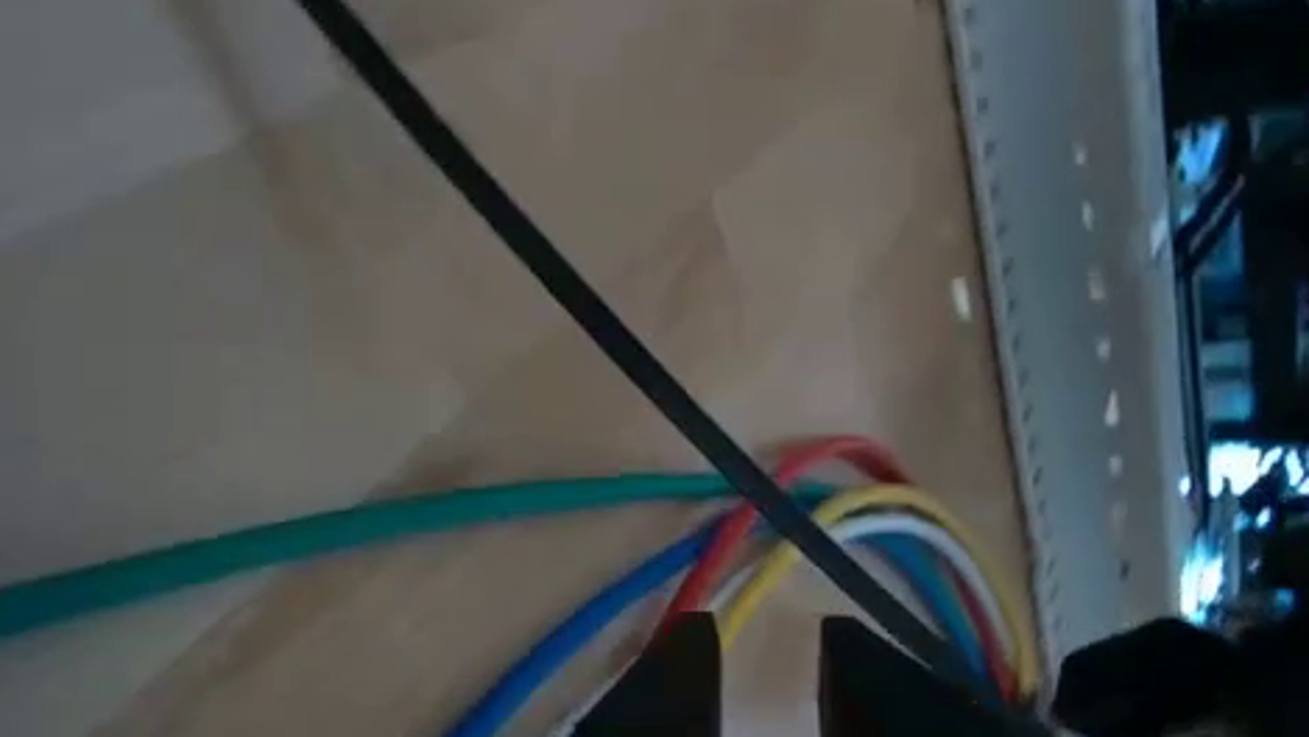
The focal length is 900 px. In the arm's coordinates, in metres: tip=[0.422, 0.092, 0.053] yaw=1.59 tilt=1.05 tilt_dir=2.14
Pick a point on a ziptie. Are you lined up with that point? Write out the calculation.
Ziptie: at (581, 305)
Going straight down, the gripper lands at: (488, 630)
Offset right in the picture ≈ 0.012 m
Offset up in the picture ≈ 0.052 m
Picture right, in the arm's axes = (cos(yaw), sin(yaw)) = (cos(1.59), sin(1.59)) = (-0.019, 1.000)
Picture up, in the arm's axes = (-sin(yaw), cos(yaw)) = (-1.000, -0.019)
Move = offset right × picture right + offset up × picture up = 0.012 × (-0.019, 1.000) + 0.052 × (-1.000, -0.019) = (-0.052, 0.011) m
New position = tip + move = (0.422, 0.092) + (-0.052, 0.011) = (0.370, 0.103) m
Distance to move = √((-0.052)² + 0.011²) = 0.053 m
Lined up (within 0.02 m)? 0.053 ≥ 0.02, so no
